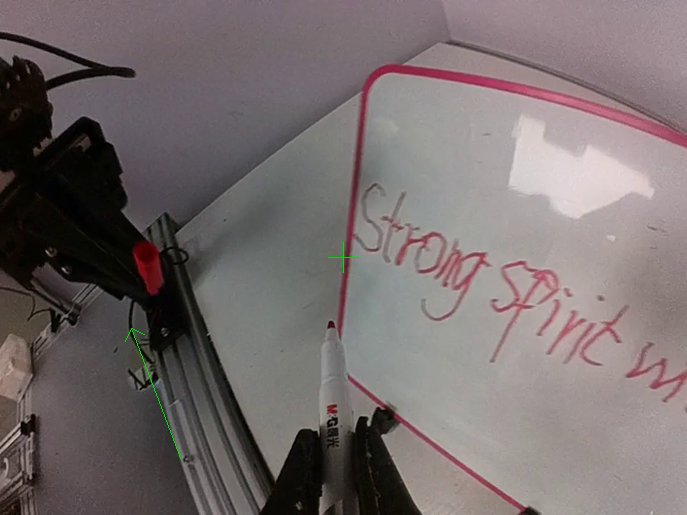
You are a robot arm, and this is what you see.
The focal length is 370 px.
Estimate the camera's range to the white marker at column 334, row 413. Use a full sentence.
The white marker at column 334, row 413 is at a depth of 0.10m.
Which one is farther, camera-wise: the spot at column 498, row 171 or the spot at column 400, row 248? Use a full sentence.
In terms of distance to the camera, between the spot at column 498, row 171 and the spot at column 400, row 248 the larger belongs to the spot at column 400, row 248.
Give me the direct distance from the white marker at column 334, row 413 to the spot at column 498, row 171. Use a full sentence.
In the real scene, the white marker at column 334, row 413 and the spot at column 498, row 171 are separated by 0.16m, point to point.
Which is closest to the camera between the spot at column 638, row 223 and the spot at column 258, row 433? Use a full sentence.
Between the spot at column 258, row 433 and the spot at column 638, row 223, the nearer to the camera turns out to be the spot at column 638, row 223.
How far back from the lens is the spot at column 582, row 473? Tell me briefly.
The depth of the spot at column 582, row 473 is 0.18m.
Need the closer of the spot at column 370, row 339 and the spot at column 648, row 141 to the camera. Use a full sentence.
Of the spot at column 370, row 339 and the spot at column 648, row 141, the one in front from the camera's view is the spot at column 648, row 141.
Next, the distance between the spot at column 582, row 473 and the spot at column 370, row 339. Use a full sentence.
Measured in 3D, the distance from the spot at column 582, row 473 to the spot at column 370, row 339 is 0.20m.
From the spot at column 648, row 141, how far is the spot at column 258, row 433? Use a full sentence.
The straight-line distance between the spot at column 648, row 141 and the spot at column 258, row 433 is 0.43m.
